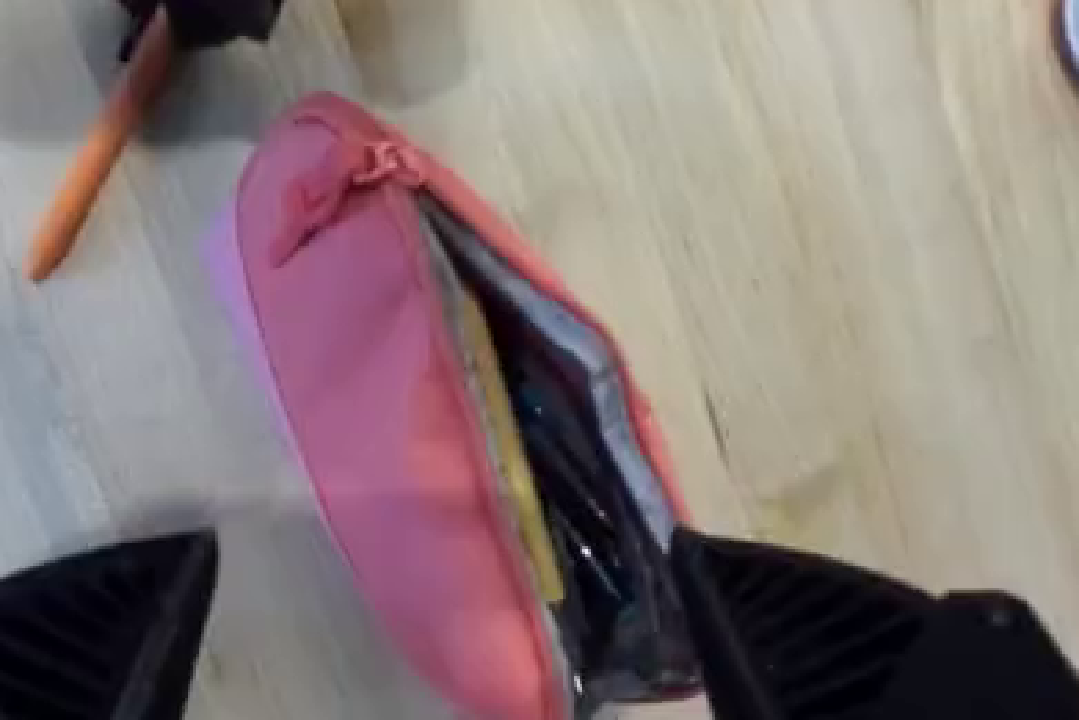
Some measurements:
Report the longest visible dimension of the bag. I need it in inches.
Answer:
8.7 inches
